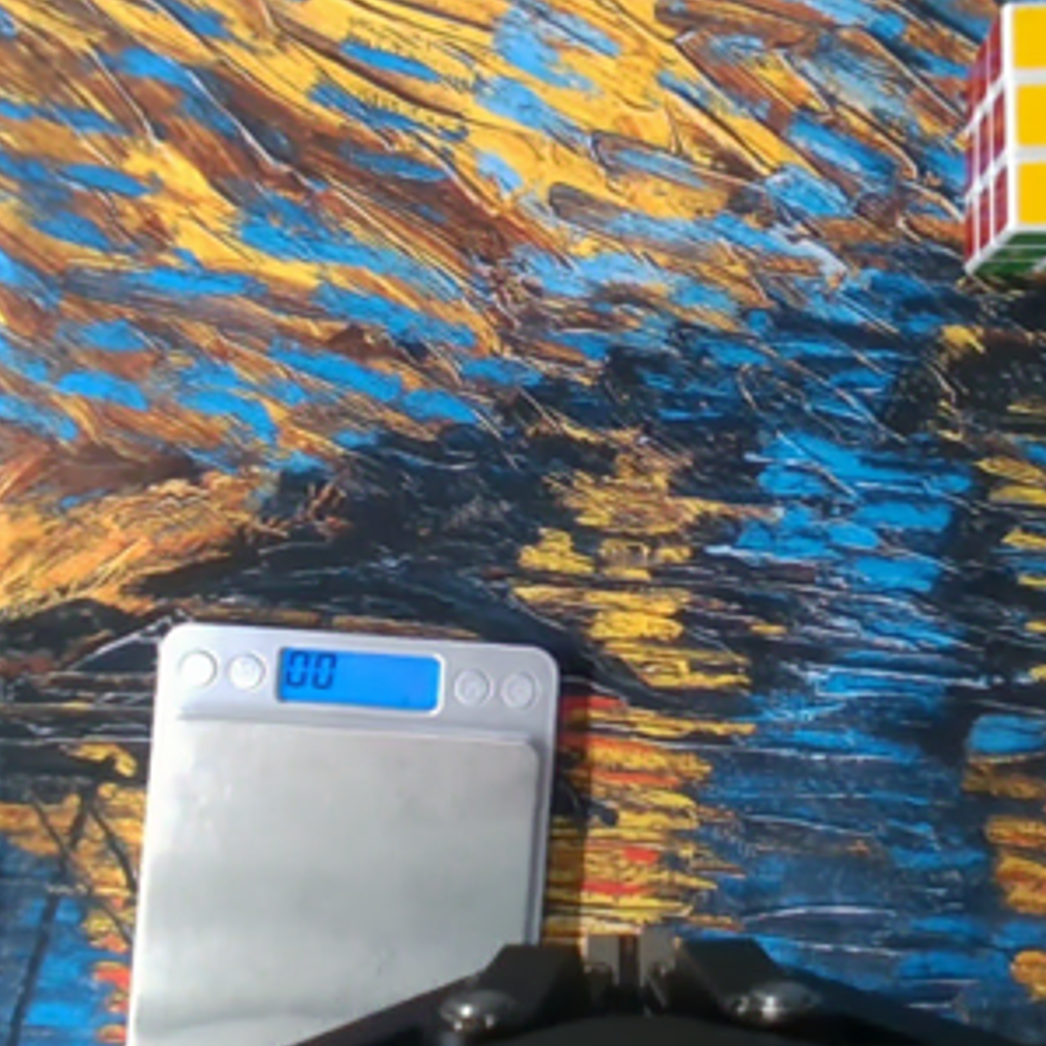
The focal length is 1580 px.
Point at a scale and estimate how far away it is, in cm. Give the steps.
Position in the image: (348, 746)
Edge pixels: (145, 841), (543, 871)
Apparent span = sqrt((543 - 145)**2 + (871 - 841)**2) = 399 px
True span ~ 10.3 cm
Depth = focal length * true span / apparent span = 1580 * 10.3 / 399 = 40.8 cm
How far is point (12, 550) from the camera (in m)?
0.428
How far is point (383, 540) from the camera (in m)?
0.428
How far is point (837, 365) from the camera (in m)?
0.429
